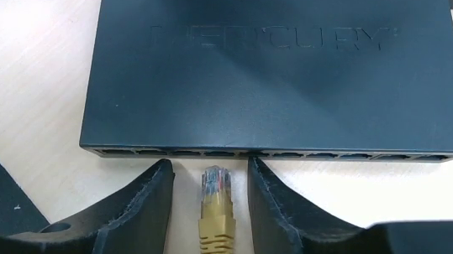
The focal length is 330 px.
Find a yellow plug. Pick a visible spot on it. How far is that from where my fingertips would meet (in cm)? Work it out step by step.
Where the fingertips would meet: at (209, 166), depth ≈ 14.9 cm
Yellow plug: at (216, 222), depth ≈ 13.5 cm
Ahead = object depth - fingertip depth = 13.5 - 14.9 = -1.4 cm
Right of the fingertips ≈ 0.3 cm
Down from the fingertips ≈ 2.1 cm
Total distance = √(ahead² + right² + down²) = √((-1.4)² + 0.3² + 2.1²) = 2.5 cm
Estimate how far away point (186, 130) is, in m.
0.134
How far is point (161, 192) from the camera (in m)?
0.119
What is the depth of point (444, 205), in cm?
14.6
